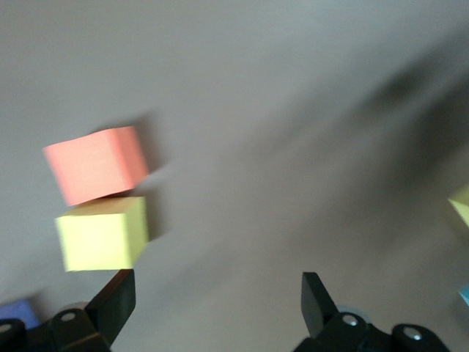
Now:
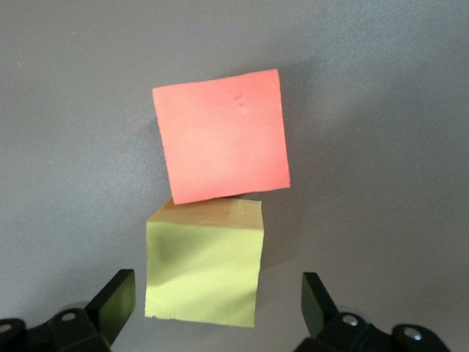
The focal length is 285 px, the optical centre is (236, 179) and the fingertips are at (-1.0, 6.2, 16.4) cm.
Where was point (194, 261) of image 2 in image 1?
[91, 235]
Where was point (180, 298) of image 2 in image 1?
[87, 257]
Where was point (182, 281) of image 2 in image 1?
[87, 247]
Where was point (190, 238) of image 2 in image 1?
[84, 223]
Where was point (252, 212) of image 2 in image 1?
[128, 204]
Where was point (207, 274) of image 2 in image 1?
[99, 241]
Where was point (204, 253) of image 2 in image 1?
[94, 230]
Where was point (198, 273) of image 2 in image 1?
[95, 241]
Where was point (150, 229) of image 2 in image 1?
[60, 221]
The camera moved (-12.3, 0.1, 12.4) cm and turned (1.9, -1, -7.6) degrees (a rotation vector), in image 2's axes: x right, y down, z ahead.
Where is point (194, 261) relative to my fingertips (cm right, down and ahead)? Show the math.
In image 1: (91, 235)
Lens distortion: small
With the camera's turn undone = (91, 235) rotated by (-1.9, 1, 7.6) degrees = (90, 225)
Shift in x = 90 − 194 = -104 px
Pixels from centre = 90 − 236 = -146 px
Depth = (focal length × move right − pixels from centre × move ahead) ÷ shift = (285 × (-12.3) − (-146) × 12.4) ÷ (-104) = (-3505.5 − (-1810.4)) ÷ (-104) = -1695.1 ÷ (-104) = 16.3 cm
Right of the camera = (x − centre x) × depth ÷ focal length = (194 − 236) × 16.3 ÷ 285 = -2.4 cm
Down from the camera = (y − centre y) × depth ÷ focal length = (261 − 179) × 16.3 ÷ 285 = 4.7 cm
From the fingertips = (right, down, depth) − fingertips = (-2.4, 4.7, 16.3) − (-1.0, 6.2, 16.4) = (-1.4, -1.5, -0.1) cm
Between the fingers? maybe
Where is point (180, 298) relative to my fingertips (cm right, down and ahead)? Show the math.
In image 1: (87, 257)
Lens distortion: small
With the camera's turn undone = (87, 257) rotated by (-1.9, 1, 7.6) degrees = (82, 246)
Shift in x = 82 − 180 = -98 px
Pixels from centre = 82 − 236 = -154 px
Depth = (focal length × move right − pixels from centre × move ahead) ÷ shift = (285 × (-12.3) − (-154) × 12.4) ÷ (-98) = (-3505.5 − (-1909.6)) ÷ (-98) = -1595.9 ÷ (-98) = 16.3 cm
Right of the camera = (x − centre x) × depth ÷ focal length = (180 − 236) × 16.3 ÷ 285 = -3.2 cm
Down from the camera = (y − centre y) × depth ÷ focal length = (298 − 179) × 16.3 ÷ 285 = 6.8 cm
From the fingertips = (right, down, depth) − fingertips = (-3.2, 6.8, 16.3) − (-1.0, 6.2, 16.4) = (-2.2, 0.6, -0.1) cm
Between the fingers? maybe
